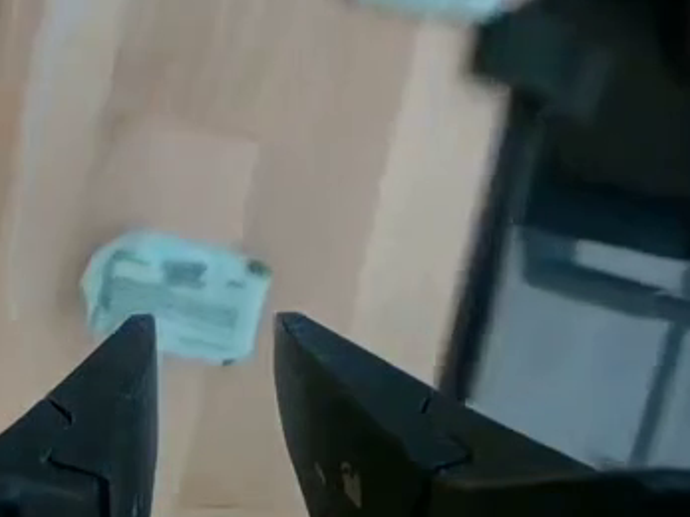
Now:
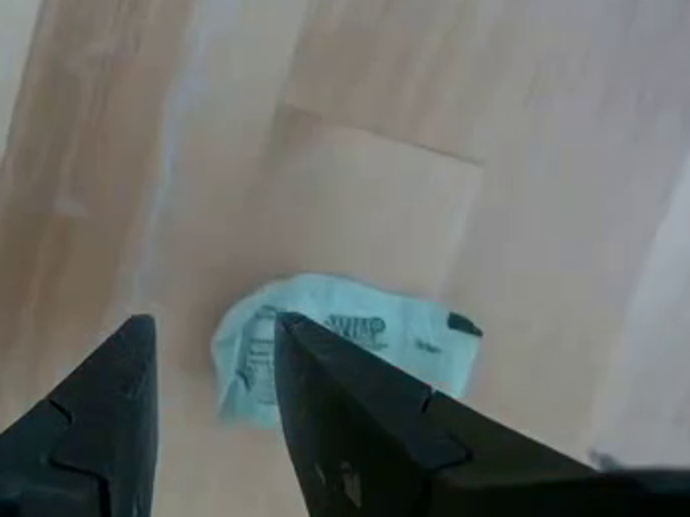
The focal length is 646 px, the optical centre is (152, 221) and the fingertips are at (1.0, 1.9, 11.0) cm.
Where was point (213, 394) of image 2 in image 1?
[82, 322]
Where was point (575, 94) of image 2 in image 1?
[312, 86]
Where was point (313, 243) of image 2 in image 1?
[145, 207]
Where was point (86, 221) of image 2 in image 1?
out of view
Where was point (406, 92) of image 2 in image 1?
[196, 90]
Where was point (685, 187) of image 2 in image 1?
[395, 150]
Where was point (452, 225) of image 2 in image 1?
[241, 189]
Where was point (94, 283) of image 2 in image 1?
out of view
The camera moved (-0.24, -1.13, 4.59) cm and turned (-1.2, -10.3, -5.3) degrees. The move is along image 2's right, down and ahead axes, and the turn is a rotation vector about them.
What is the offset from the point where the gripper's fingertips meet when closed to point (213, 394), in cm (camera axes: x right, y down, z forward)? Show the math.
Match in image 1: (82, 322)
Lens distortion: small
Corrected for the turn = (82, 322) rotated by (1.2, 10.3, 5.3) degrees = (190, 306)
Parallax in y = 306 − 394 = -88 px
Pixels from centre = 306 − 221 = 85 px
Depth = (focal length × move down − pixels from centre × move ahead) / parallax = (646 × (-1.13) − 85 × 4.59) / (-88) = (-729.98 − 390.15) / (-88) = -1120.13 / (-88) = 12.7 cm
Right of the camera = (x − centre x) × depth / focal length = (213 − 152) × 12.7 / 646 = 1.2 cm
Down from the camera = (y − centre y) × depth / focal length = (394 − 221) × 12.7 / 646 = 3.4 cm
From the fingertips = (right, down, depth) − fingertips = (1.2, 3.4, 12.7) − (1.0, 1.9, 11.0) = (0.2, 1.5, 1.7) cm
Between the fingers? no
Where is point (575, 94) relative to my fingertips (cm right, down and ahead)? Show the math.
Match in image 1: (312, 86)
Lens distortion: small
Corrected for the turn = (312, 86) rotated by (1.2, 10.3, 5.3) degrees = (457, 84)
Parallax in x = 457 − 575 = -118 px
Pixels from centre = 457 − 152 = 305 px
Depth = (focal length × move right − pixels from centre × move ahead) / parallax = (646 × (-0.24) − 305 × 4.59) / (-118) = (-155.04 − 1399.95) / (-118) = -1554.99 / (-118) = 13.2 cm
Right of the camera ≈ 8.8 cm
Down from the camera ≈ -2.6 cm
From the fingertips = (right, down, depth) − fingertips = (8.8, -2.6, 13.2) − (1.0, 1.9, 11.0) = (7.8, -4.5, 2.2) cm
Between the fingers? no
